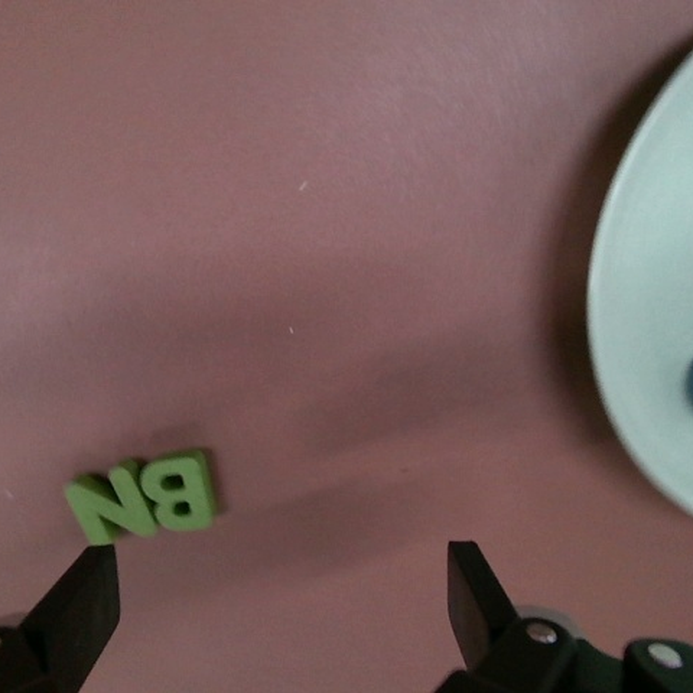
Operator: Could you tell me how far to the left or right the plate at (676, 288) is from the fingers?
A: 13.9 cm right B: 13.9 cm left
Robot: A: 13.9 cm right
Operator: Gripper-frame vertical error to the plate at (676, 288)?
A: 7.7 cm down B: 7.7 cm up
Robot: B: 7.7 cm up
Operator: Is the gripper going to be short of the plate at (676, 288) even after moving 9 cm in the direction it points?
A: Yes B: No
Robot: B: No
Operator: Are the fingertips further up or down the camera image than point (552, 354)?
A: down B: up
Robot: A: down
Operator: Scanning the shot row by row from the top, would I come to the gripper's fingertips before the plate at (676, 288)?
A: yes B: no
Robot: B: no
